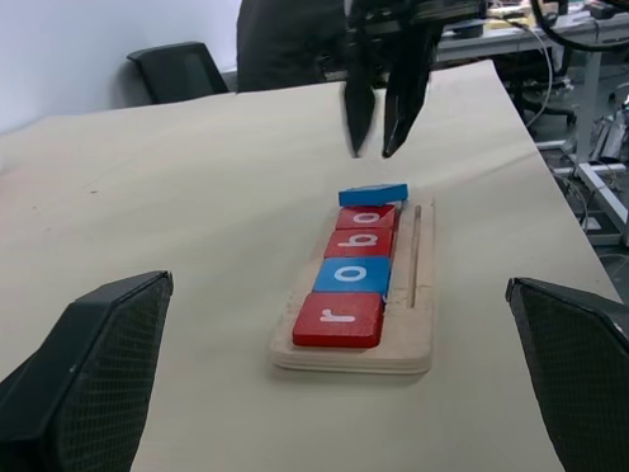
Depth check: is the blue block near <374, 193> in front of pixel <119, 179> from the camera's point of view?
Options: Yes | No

Yes

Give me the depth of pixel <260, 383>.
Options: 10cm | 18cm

18cm

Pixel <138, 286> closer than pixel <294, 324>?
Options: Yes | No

Yes

